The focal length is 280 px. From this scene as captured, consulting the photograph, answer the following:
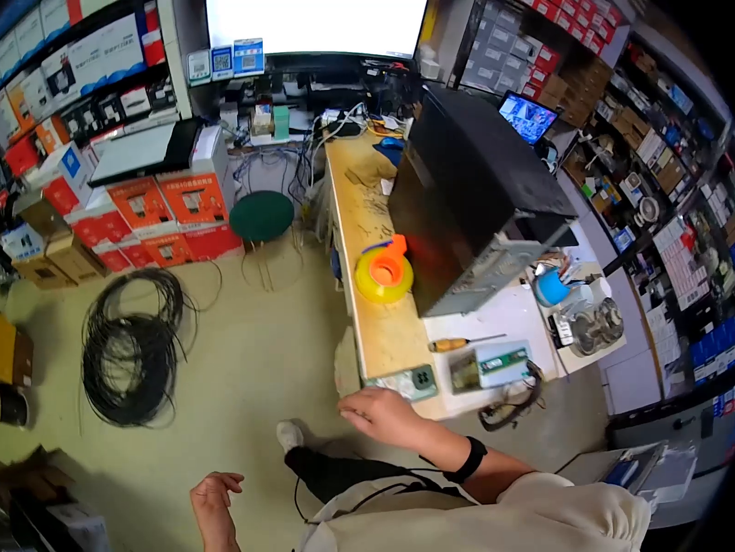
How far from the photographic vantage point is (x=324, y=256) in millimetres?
1572

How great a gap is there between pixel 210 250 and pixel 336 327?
798 millimetres

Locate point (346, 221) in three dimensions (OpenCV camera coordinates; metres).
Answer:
(-0.057, -0.155, 0.795)

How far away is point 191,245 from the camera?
48.85 inches

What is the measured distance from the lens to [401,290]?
0.704 meters

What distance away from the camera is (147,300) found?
3.806ft

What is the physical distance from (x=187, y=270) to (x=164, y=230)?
0.319 meters

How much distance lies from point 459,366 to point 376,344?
199 mm

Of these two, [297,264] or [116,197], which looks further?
[297,264]

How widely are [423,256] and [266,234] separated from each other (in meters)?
0.775

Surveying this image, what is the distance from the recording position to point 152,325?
3.618 ft

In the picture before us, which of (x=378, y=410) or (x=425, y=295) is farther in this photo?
(x=425, y=295)

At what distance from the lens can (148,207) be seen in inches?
36.72

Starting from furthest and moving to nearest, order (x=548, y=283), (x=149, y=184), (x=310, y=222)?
(x=310, y=222) > (x=149, y=184) > (x=548, y=283)

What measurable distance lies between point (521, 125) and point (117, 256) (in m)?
2.238

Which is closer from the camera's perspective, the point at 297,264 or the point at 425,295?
the point at 425,295

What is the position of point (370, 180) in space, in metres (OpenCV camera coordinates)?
(0.013, -0.300, 0.857)

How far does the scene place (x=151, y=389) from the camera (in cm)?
99.0

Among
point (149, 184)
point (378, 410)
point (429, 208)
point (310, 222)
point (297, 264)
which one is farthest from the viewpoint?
point (297, 264)

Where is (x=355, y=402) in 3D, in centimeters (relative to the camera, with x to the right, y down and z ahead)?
(-1.4, 16.8, 35.2)

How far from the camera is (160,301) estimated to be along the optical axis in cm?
118.0

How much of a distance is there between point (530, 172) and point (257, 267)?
4.386ft

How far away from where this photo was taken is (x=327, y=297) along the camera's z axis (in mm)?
1474
